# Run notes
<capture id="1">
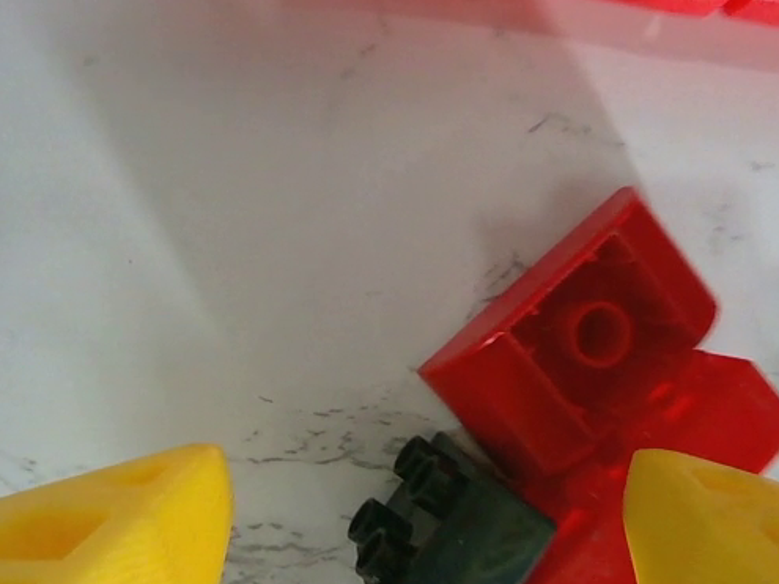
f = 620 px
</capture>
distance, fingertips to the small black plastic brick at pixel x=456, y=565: 2.3cm.
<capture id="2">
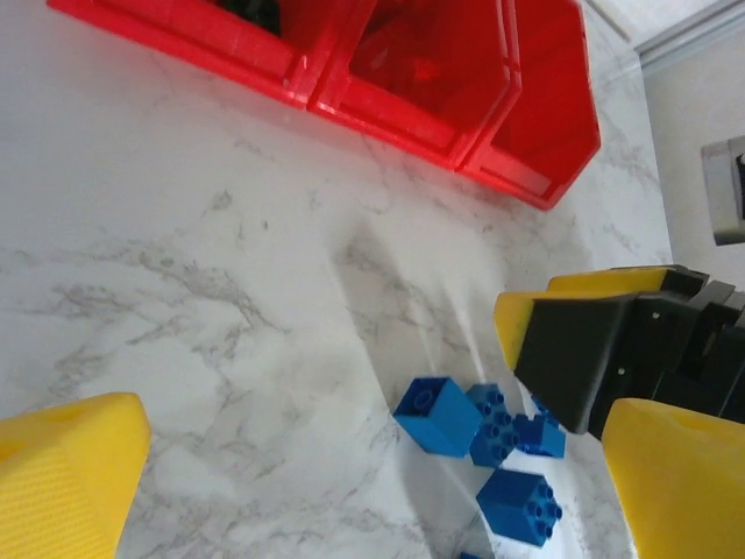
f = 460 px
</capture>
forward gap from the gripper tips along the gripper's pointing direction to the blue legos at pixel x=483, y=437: 14.4cm.
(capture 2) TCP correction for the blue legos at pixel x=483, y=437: Right: 7.2cm and down: 16.9cm.
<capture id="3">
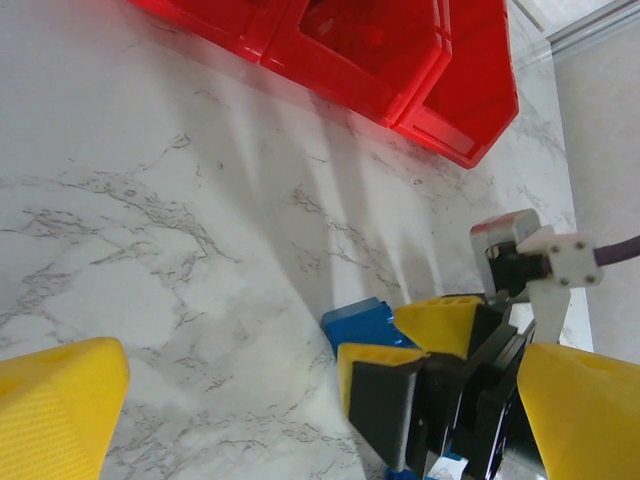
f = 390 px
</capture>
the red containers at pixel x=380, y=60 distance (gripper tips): 29.1cm.
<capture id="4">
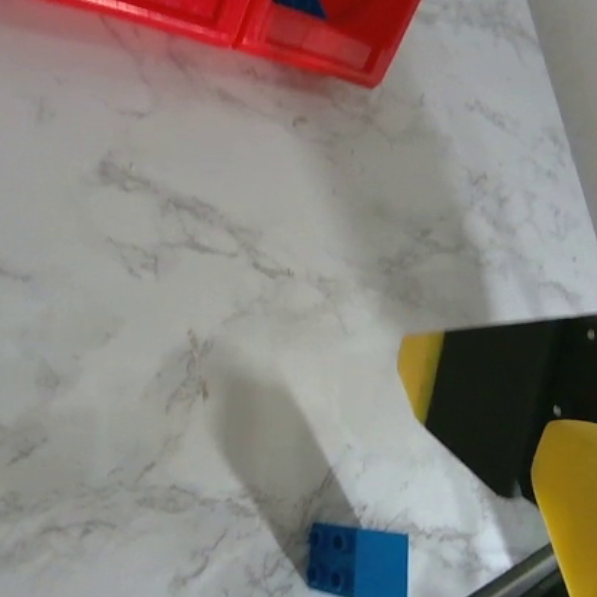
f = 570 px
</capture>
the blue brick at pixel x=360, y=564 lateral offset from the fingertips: Right: 5.2cm.
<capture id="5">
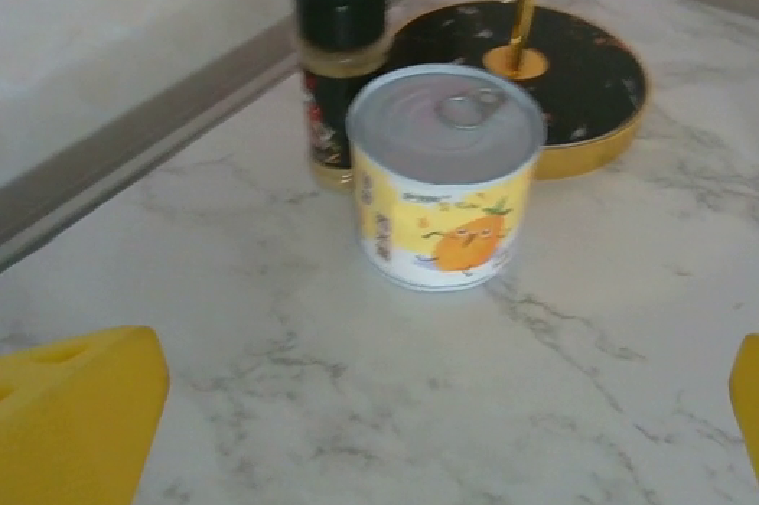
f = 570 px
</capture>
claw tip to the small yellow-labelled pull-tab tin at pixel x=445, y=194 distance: 10.6cm.
